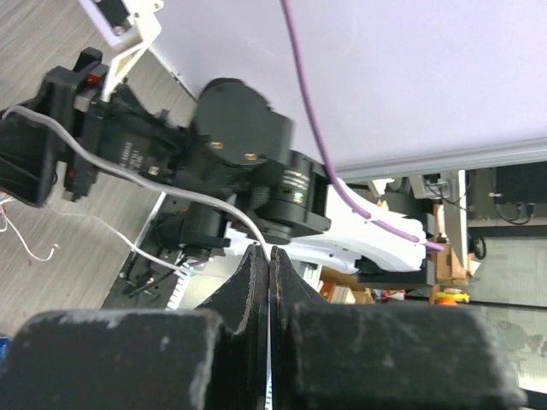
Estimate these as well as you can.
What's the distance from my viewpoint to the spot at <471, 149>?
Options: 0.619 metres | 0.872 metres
0.619 metres
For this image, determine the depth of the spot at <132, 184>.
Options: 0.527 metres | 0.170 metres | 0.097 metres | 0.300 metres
0.527 metres
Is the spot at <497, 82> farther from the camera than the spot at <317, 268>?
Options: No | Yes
No
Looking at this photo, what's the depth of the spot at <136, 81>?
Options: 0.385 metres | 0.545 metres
0.545 metres
